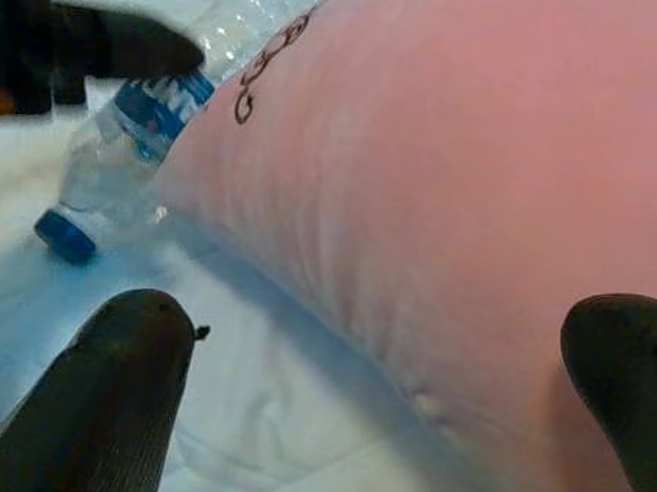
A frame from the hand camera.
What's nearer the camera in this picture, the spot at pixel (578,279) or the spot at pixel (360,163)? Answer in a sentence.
It looks like the spot at pixel (578,279) is nearer.
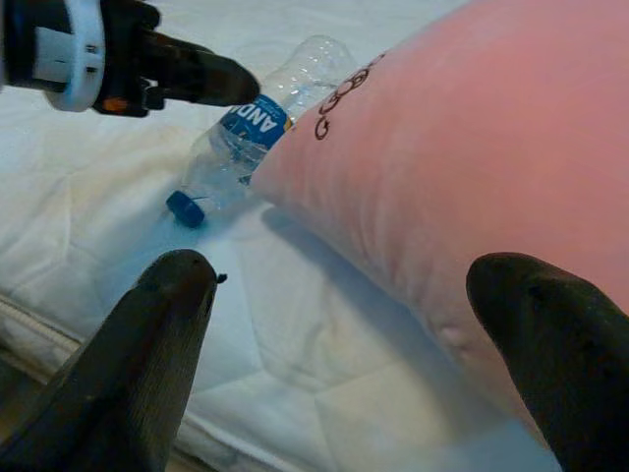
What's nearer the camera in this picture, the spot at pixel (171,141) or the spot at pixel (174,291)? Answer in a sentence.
It looks like the spot at pixel (174,291) is nearer.
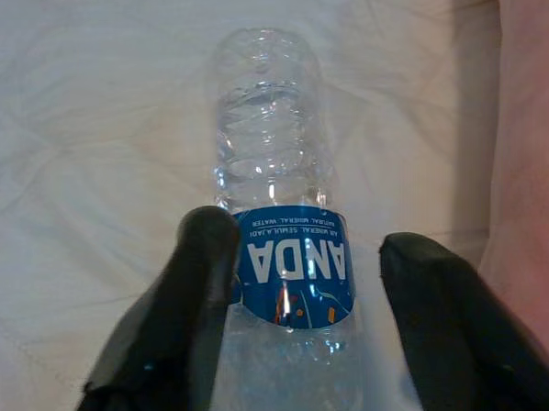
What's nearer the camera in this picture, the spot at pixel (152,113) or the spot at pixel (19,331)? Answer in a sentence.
It looks like the spot at pixel (19,331) is nearer.
